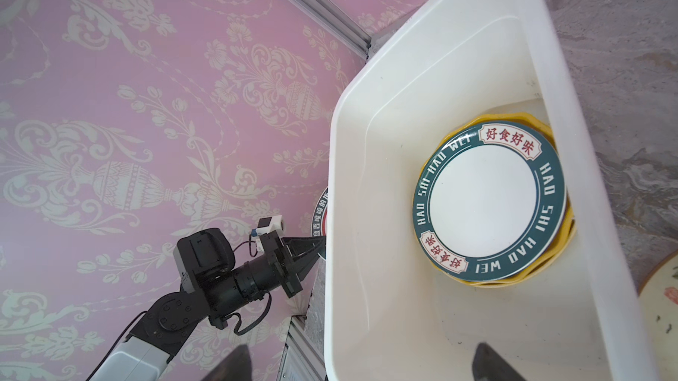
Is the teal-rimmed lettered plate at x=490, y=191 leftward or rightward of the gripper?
Right
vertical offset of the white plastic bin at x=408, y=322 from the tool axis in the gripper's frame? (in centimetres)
17.6 centimetres down
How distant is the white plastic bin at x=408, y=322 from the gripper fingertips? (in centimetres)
25.3 centimetres
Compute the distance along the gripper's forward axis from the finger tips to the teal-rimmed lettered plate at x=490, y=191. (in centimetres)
21.8 centimetres
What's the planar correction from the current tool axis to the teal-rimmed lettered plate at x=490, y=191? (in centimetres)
15.9 centimetres right, 2.5 centimetres down
